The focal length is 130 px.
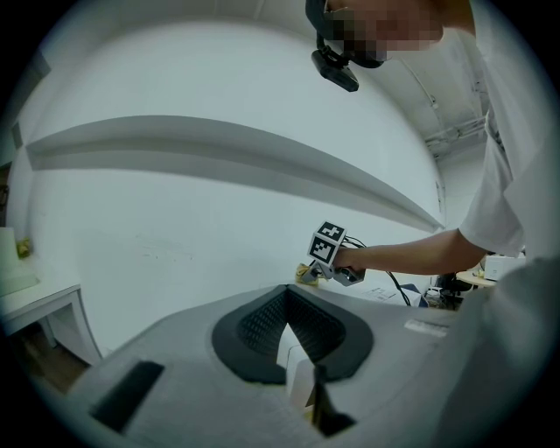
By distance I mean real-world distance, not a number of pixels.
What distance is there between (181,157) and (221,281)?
547 mm

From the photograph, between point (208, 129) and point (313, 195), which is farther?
point (313, 195)

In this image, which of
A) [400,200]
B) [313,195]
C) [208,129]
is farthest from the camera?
[400,200]

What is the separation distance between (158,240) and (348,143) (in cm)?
96.8

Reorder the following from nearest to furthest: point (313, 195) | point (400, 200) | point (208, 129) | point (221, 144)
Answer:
point (208, 129)
point (221, 144)
point (313, 195)
point (400, 200)

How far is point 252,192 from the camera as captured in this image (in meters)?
0.544

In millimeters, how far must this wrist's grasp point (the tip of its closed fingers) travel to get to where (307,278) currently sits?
291

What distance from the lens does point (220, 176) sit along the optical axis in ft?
1.652

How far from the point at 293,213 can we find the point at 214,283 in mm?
452

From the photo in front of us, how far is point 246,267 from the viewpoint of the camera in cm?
51.4

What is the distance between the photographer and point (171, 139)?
0.422 m

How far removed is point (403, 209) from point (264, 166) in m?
1.325

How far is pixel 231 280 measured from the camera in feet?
1.609

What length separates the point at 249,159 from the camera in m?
0.545

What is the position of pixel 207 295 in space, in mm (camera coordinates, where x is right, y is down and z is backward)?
(-299, 297, -454)

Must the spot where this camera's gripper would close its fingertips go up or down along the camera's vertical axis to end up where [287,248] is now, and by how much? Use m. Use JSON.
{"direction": "down", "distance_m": 0.062}

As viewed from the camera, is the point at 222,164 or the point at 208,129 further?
the point at 222,164

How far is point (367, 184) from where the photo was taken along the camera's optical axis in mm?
728

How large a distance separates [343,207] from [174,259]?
85.2 cm

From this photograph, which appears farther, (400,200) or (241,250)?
(400,200)

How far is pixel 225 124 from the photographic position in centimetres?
38.4

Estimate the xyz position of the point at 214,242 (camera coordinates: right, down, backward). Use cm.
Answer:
(-26.3, 8.2, -48.5)

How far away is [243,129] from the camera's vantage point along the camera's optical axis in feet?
1.352

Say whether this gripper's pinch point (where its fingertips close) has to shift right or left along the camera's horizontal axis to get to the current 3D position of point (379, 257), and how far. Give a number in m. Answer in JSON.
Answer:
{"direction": "right", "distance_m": 0.208}

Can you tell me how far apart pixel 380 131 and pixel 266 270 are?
1212mm

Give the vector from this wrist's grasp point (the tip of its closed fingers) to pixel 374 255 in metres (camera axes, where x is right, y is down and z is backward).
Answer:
(0.201, 0.021, -0.147)

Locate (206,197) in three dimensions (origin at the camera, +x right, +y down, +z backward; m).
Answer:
(-0.299, -0.100, -0.484)
